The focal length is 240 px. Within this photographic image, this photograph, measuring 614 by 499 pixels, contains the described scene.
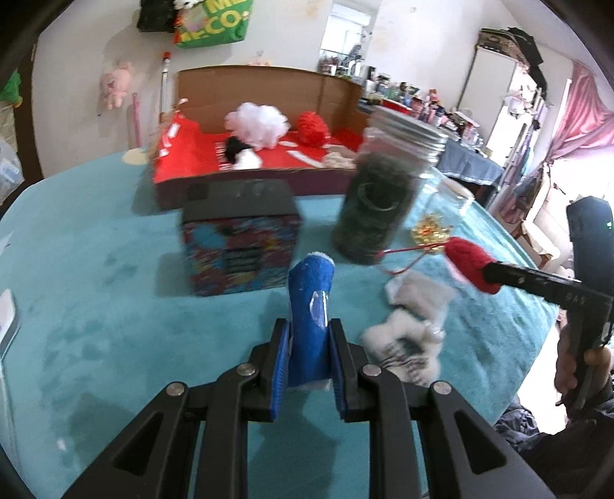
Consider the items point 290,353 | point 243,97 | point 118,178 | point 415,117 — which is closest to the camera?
point 290,353

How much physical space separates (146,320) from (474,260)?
0.270 m

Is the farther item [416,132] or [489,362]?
[489,362]

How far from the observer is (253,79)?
31.9 cm

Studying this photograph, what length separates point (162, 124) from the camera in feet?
0.711

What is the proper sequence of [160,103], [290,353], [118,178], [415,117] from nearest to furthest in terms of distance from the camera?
1. [290,353]
2. [118,178]
3. [160,103]
4. [415,117]

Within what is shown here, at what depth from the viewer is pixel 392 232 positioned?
183 millimetres

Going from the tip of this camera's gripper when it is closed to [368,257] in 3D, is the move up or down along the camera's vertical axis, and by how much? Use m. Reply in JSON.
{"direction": "up", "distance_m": 0.043}

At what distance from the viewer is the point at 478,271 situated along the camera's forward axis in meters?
0.174

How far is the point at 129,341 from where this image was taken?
0.379ft

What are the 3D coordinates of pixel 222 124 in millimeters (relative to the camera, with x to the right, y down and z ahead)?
(-161, -269, 368)

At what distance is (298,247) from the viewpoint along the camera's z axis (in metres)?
0.205

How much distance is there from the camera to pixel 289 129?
0.428 metres

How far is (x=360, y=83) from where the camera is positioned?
1.059 metres

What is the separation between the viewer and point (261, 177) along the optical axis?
21.4cm

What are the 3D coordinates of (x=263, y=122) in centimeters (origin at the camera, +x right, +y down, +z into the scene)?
(-6.5, -21.2, 29.6)

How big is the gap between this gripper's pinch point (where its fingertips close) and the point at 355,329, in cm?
4.5

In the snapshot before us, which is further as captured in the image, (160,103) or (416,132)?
(160,103)

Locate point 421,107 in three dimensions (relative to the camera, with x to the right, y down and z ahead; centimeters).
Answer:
(65.3, -90.7, 100.1)

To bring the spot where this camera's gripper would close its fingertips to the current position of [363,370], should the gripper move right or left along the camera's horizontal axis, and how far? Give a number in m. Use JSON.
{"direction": "right", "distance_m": 0.021}

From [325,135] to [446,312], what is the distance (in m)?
0.342

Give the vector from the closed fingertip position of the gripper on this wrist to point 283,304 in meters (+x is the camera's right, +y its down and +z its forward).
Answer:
(-0.017, -0.009, 0.031)

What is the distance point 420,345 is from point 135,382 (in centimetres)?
18.7

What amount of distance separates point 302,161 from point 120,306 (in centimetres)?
29.9

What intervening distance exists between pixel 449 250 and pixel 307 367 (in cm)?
17.3

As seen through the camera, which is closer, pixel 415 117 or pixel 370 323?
pixel 370 323

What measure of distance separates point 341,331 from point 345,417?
0.151 ft
